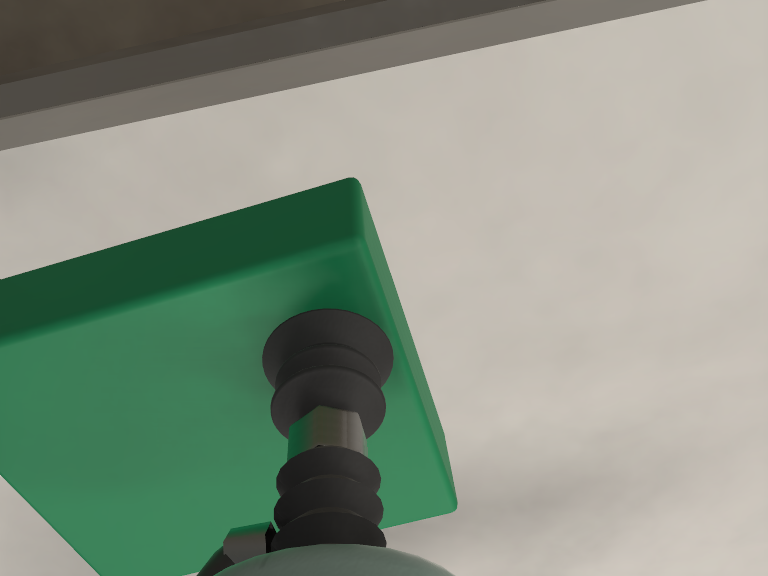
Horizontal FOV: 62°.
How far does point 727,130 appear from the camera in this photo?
11.27 inches

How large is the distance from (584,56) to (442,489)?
0.196 metres

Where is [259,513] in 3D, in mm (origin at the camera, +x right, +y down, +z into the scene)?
(-29, 52, 146)

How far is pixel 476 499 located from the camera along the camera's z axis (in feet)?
1.387

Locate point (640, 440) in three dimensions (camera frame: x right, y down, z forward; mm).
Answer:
(161, 96, 401)

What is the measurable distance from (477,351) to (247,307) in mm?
250

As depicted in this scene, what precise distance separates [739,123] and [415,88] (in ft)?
0.482

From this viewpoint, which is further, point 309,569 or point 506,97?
point 506,97

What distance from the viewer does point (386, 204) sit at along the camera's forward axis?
0.295m

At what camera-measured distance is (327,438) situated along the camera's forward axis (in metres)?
0.098

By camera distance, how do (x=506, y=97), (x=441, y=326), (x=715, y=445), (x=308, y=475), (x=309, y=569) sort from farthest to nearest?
(x=715, y=445) → (x=441, y=326) → (x=506, y=97) → (x=308, y=475) → (x=309, y=569)

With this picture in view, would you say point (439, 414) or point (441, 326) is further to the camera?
point (439, 414)

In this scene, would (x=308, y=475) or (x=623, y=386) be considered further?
(x=623, y=386)

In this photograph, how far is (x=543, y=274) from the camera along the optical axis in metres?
0.324

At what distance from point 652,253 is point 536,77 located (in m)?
0.114

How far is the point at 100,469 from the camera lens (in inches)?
5.30

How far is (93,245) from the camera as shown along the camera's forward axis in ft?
0.971

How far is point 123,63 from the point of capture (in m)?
0.823

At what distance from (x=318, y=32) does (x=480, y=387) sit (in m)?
0.611

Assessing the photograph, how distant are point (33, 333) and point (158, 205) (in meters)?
0.183

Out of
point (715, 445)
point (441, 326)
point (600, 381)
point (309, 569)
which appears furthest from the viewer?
point (715, 445)

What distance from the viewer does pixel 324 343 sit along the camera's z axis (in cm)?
11.4

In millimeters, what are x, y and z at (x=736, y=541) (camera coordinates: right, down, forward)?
(261, 188, 473)
